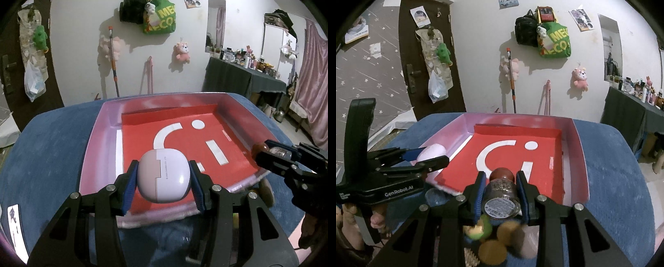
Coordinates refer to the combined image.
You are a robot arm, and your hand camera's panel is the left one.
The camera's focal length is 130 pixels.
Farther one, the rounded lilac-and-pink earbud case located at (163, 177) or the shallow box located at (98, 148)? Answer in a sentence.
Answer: The farther one is the shallow box.
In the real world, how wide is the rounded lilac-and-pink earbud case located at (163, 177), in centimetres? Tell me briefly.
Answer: Probably around 4.4 centimetres.
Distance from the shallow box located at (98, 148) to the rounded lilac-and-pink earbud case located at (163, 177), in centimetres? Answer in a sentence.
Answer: My estimate is 15.0 centimetres.
